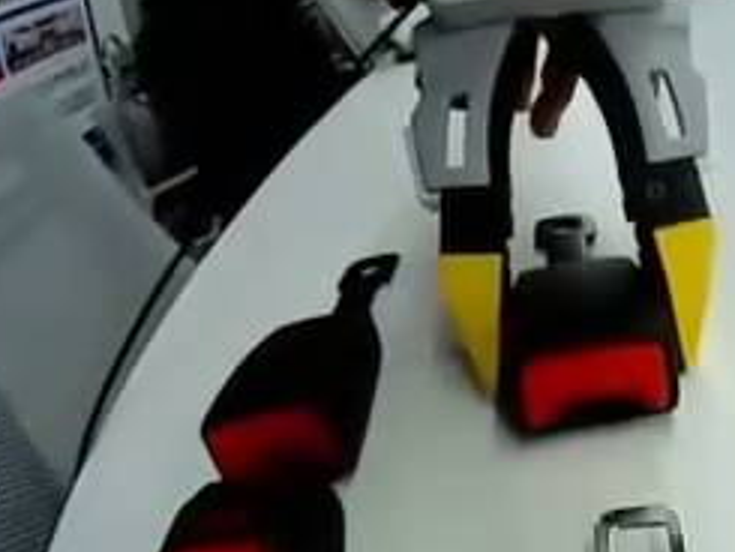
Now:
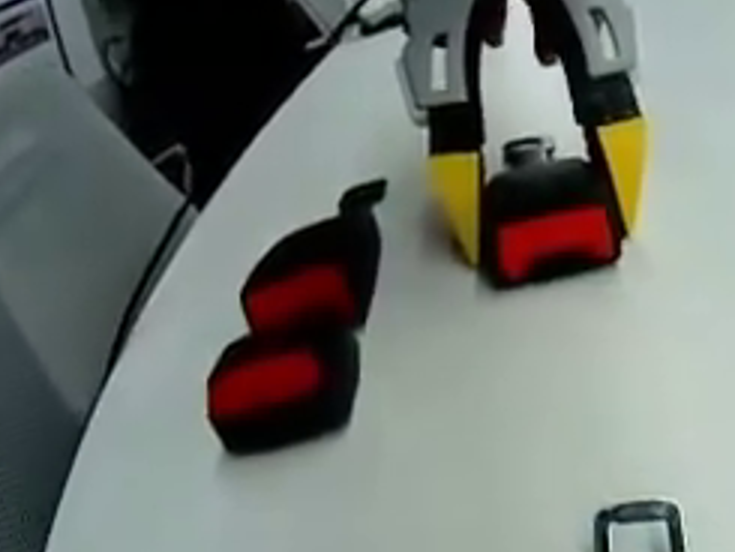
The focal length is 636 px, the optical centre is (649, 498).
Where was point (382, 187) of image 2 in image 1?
[392, 266]
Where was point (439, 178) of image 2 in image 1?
[451, 283]
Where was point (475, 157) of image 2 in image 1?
[498, 258]
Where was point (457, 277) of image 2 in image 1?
[471, 411]
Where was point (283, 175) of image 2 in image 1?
[288, 231]
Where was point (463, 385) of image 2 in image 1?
out of view
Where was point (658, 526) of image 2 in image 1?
moved
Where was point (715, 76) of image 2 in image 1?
out of view
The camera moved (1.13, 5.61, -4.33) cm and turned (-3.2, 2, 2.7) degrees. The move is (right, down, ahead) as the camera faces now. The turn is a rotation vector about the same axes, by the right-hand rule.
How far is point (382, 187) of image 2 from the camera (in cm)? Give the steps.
Match in image 1: (392, 266)
Lens distortion: too large to triangulate
Depth by eye ≈ 31.1 cm
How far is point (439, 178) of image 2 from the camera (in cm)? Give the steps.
Match in image 1: (451, 283)
Lens distortion: too large to triangulate
Depth by eye ≈ 22.5 cm
